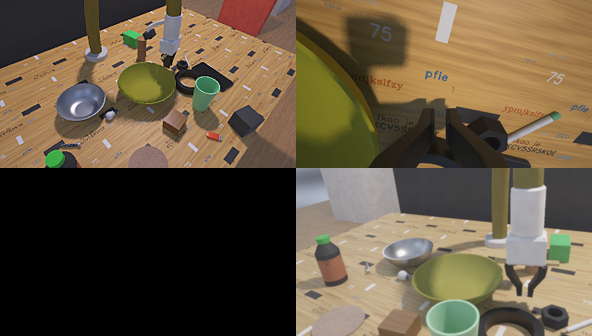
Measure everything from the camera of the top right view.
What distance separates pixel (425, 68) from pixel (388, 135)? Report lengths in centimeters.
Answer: Around 9.5 centimeters.
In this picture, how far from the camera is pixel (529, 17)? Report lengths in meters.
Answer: It's roughly 0.105 meters from the lens.
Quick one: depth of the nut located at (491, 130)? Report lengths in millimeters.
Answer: Roughly 131 millimeters.
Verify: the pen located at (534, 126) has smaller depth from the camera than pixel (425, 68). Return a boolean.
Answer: false
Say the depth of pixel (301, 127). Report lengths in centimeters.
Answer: Maybe 14.0 centimeters.
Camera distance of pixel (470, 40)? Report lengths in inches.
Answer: It's about 4.4 inches away.
